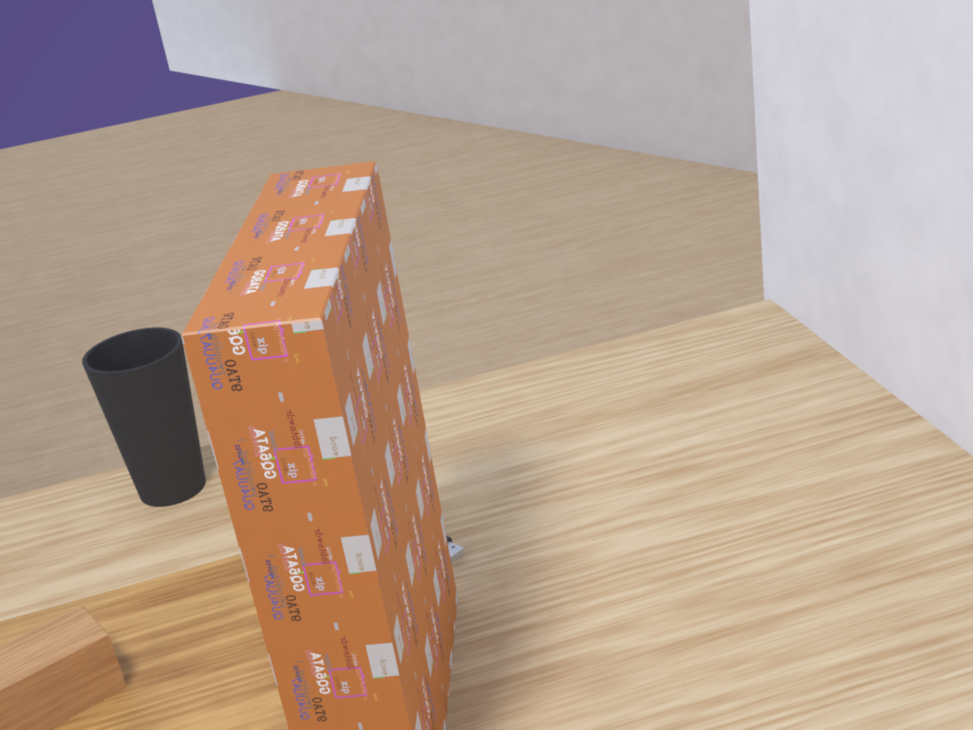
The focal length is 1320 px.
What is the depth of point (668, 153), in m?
3.746
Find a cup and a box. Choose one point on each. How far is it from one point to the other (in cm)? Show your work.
Cup: at (150, 411), depth: about 87.7 cm
Box: at (328, 455), depth: about 52.0 cm
Offset in the image plane: about 16.1 cm
Depth offset = 87.7 - 52.0 = 35.7 cm
Distance = sqrt(offset in the image plane^2 + depth offset^2) = sqrt(16.1^2 + 35.7^2) = 39.2 cm
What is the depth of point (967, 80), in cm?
73.9
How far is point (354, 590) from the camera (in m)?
0.550
